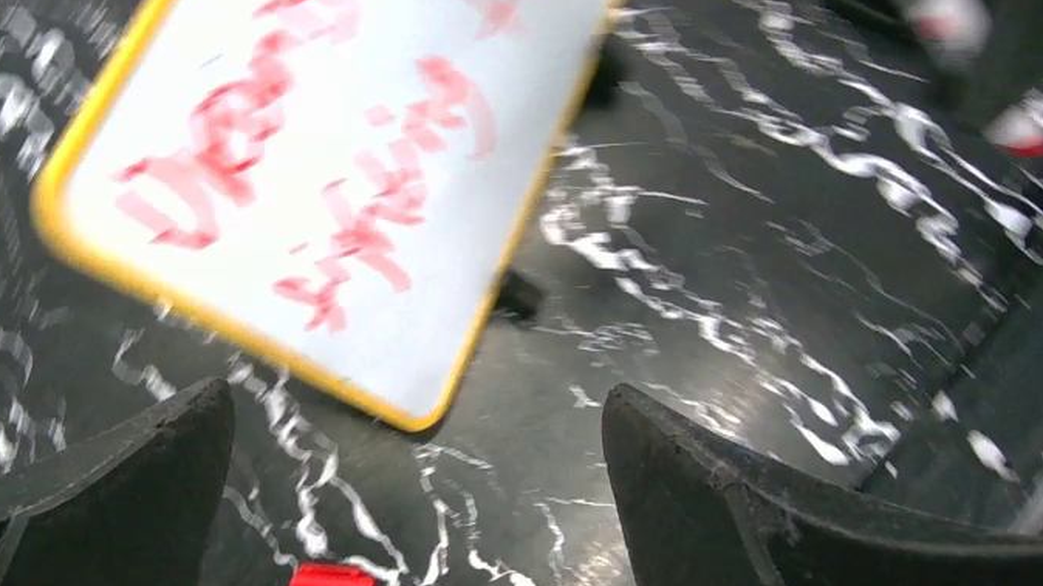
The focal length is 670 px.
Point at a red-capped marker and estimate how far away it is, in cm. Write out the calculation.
Location: (321, 580)
Edges: (292, 579), (375, 584)
Apparent size = √((375 − 292)² + (584 − 579)²) = 83 px
True size ≈ 4.1 cm
Depth = focal length × true size ÷ apparent size = 670 × 4.1 ÷ 83 = 33.1 cm
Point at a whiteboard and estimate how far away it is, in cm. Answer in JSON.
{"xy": [290, 183], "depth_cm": 24.9}
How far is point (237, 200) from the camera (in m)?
0.234
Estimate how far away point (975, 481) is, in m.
0.345
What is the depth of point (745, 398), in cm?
35.7
